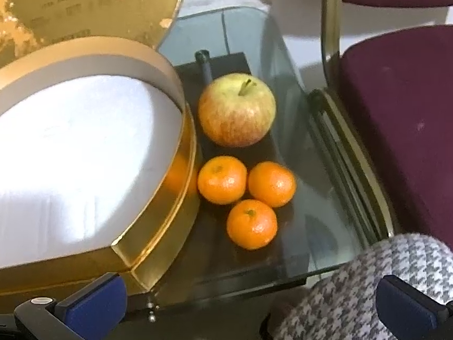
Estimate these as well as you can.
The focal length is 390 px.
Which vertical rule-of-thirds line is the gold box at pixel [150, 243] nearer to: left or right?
left

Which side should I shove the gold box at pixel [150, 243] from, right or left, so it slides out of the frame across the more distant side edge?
left

